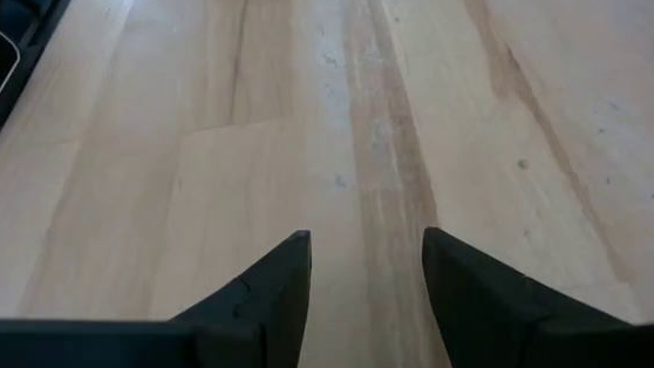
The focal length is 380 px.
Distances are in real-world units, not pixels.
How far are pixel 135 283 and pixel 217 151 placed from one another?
0.181 feet

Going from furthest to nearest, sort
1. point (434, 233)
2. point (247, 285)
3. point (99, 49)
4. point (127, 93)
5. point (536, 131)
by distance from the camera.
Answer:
point (99, 49) > point (127, 93) > point (536, 131) > point (434, 233) > point (247, 285)

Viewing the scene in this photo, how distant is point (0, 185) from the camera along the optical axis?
0.508ft

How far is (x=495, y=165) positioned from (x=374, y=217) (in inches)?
1.79

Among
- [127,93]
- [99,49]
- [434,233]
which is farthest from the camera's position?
[99,49]

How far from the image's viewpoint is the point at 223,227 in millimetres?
131

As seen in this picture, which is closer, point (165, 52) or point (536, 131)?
point (536, 131)

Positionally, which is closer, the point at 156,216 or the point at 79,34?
the point at 156,216

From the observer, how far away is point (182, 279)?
4.84 inches

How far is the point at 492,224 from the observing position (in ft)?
0.392

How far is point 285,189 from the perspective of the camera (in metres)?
0.136

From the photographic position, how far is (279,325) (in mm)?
69

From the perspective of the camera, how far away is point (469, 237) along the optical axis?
0.118m

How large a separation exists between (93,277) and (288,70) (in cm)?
11.0

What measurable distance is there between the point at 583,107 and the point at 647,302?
7.1 cm

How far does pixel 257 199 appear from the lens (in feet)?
0.444

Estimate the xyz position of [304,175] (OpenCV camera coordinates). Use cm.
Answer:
(-0.8, -0.3, 13.9)

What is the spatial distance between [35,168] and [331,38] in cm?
13.9

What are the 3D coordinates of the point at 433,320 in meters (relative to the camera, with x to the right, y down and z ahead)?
(0.030, 0.038, 0.107)

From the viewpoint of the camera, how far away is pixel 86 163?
0.509 ft

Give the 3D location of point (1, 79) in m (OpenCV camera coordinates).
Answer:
(-0.150, -0.048, 0.174)

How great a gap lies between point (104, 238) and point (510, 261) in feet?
0.442

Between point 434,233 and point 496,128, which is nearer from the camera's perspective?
point 434,233
